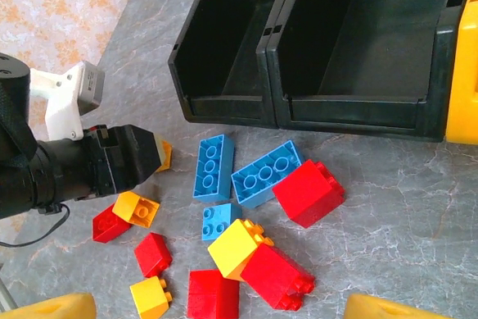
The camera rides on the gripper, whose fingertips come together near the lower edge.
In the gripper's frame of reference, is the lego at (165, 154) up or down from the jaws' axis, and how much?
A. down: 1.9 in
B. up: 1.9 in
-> A. down: 1.9 in
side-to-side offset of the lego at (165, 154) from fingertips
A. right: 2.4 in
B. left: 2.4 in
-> B. left: 2.4 in
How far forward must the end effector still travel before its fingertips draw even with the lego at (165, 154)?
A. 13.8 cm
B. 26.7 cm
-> B. 26.7 cm
